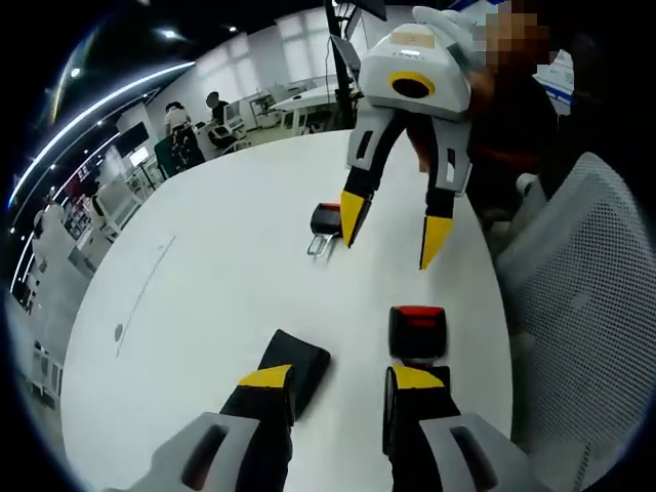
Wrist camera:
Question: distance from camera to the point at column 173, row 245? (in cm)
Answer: 35.5 cm

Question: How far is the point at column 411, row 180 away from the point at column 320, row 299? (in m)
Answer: 0.251 m

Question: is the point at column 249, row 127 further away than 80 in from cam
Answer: yes

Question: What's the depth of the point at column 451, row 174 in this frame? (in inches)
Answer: 5.7 in

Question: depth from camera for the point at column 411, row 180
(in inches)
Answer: 13.2 in

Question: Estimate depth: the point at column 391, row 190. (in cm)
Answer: 32.6 cm

